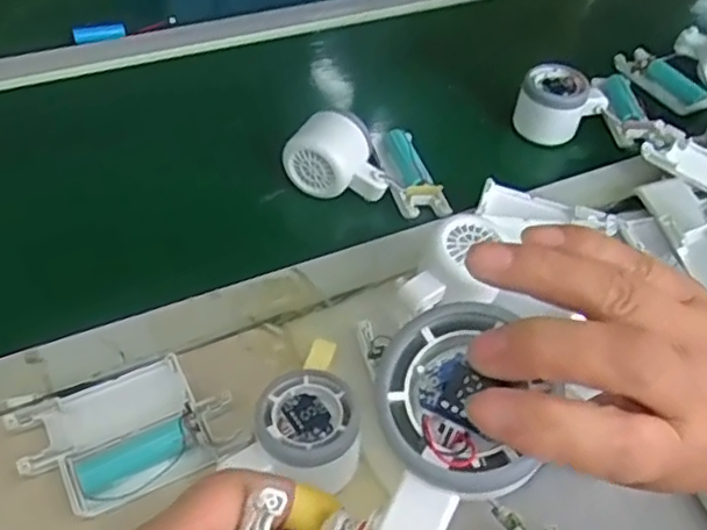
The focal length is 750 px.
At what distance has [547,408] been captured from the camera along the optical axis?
0.694ft

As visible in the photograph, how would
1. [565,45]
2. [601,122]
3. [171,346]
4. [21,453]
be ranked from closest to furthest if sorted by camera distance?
1. [21,453]
2. [171,346]
3. [601,122]
4. [565,45]

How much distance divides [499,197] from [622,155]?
0.180 meters

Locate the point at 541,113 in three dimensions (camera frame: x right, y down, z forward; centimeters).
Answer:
(16.6, -13.4, 66.2)

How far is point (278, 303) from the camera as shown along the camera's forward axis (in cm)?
52.6

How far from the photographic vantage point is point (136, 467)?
0.430 meters

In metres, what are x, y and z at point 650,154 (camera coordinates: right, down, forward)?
(0.248, -0.093, 0.626)

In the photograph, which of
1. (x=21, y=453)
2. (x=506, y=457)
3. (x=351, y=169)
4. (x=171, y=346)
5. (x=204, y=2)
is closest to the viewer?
(x=506, y=457)

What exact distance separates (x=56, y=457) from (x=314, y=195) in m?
0.277

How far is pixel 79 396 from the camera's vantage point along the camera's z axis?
46.0 centimetres

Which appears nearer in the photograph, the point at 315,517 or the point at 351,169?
the point at 315,517

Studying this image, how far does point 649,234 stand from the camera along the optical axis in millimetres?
581

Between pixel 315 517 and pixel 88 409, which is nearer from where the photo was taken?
pixel 315 517

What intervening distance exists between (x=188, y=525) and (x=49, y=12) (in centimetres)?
76.4

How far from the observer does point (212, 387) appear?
481 mm

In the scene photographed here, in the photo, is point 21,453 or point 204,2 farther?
point 204,2

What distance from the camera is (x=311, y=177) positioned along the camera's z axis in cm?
59.6

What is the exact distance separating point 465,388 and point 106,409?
0.961ft

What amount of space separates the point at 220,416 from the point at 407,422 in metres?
0.258

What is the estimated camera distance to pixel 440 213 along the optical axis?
60.8 centimetres

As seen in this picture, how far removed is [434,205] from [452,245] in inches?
4.41

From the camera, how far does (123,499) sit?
42.1cm

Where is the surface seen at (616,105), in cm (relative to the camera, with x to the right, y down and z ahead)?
(24.9, -15.1, 70.9)
